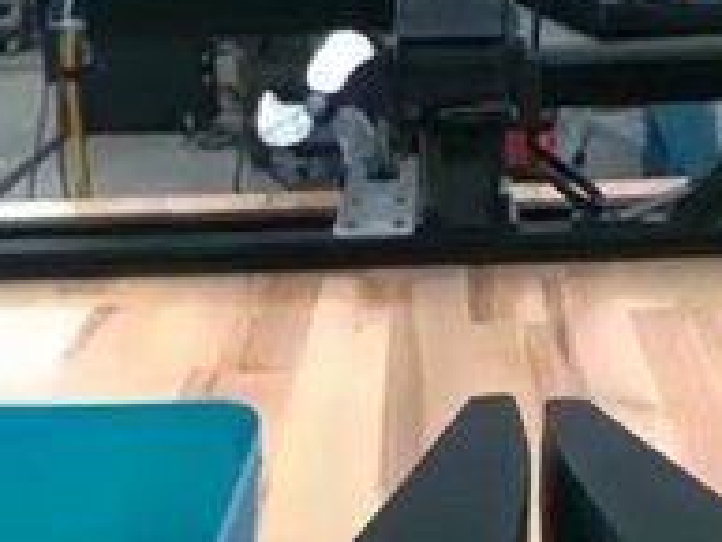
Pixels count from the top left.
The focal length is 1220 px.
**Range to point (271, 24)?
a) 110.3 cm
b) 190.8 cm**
a

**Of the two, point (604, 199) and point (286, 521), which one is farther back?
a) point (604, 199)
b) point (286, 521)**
a

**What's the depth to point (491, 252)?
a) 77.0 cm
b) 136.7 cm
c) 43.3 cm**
a

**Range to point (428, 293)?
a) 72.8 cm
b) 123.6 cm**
a

